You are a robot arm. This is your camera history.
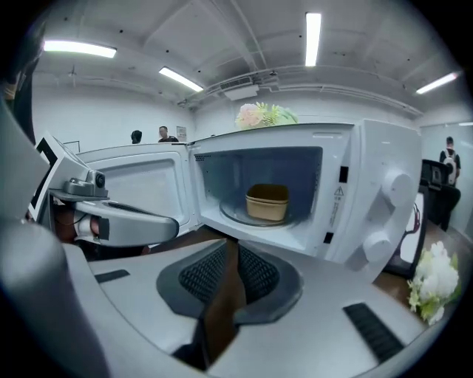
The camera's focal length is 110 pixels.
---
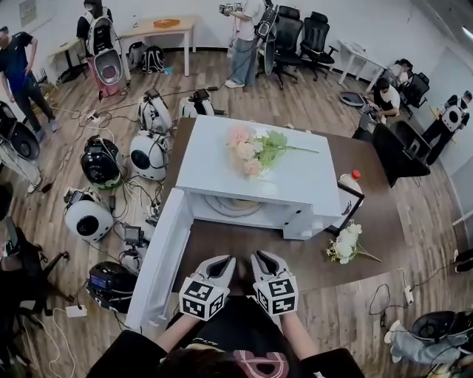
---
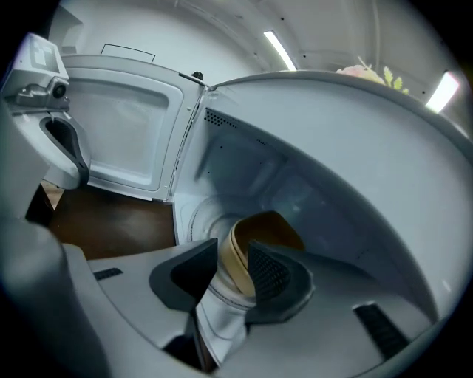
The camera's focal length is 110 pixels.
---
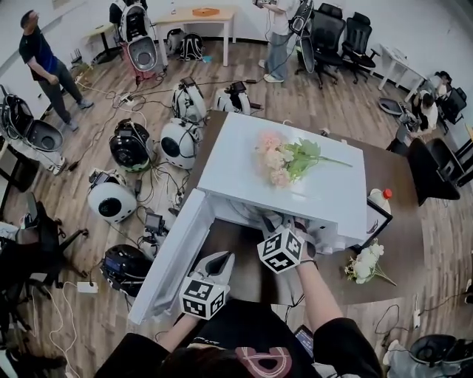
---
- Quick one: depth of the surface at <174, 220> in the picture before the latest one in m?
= 0.19
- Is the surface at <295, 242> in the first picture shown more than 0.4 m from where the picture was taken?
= no
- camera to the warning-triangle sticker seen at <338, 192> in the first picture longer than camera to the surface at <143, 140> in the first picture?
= no
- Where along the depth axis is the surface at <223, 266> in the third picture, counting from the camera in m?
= 0.14
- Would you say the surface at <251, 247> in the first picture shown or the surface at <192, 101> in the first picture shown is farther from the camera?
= surface at <192, 101> in the first picture shown
